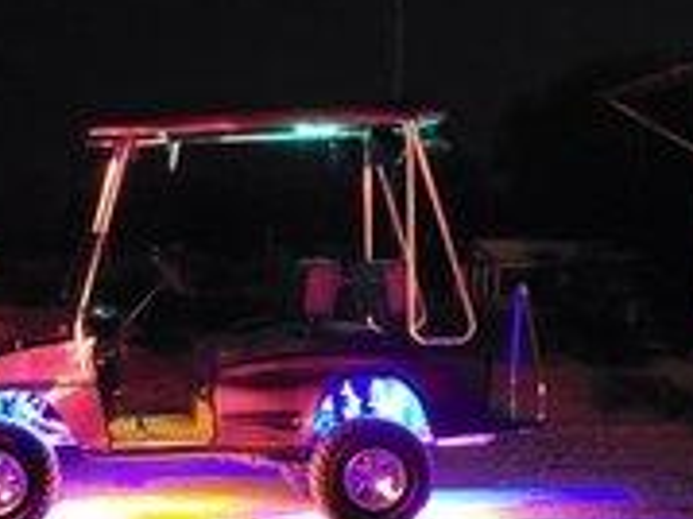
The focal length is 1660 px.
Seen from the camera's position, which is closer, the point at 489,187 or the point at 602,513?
the point at 602,513

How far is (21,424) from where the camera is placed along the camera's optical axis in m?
8.34

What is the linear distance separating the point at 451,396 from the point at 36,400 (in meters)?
2.14

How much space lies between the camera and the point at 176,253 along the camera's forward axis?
28.5 feet

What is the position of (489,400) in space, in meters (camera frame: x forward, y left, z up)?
(8.83, -0.74, -0.74)

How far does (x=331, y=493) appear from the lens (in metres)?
8.44

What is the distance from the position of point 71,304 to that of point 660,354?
35.4 feet

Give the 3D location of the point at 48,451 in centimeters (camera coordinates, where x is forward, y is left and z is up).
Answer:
(827, 150, -97)

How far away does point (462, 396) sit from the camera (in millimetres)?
8712

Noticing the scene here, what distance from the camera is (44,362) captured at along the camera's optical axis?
8387mm

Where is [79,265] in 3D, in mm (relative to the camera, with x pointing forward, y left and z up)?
(8394, 1362, -28)

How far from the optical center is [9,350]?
8409 millimetres

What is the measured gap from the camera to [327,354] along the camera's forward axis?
28.2ft

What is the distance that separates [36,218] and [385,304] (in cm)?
4418

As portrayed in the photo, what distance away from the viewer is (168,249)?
346 inches

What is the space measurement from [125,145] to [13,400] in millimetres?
1438

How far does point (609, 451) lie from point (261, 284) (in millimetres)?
2902

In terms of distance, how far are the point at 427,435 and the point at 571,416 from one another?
5.11 metres

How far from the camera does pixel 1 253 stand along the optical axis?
3822 centimetres
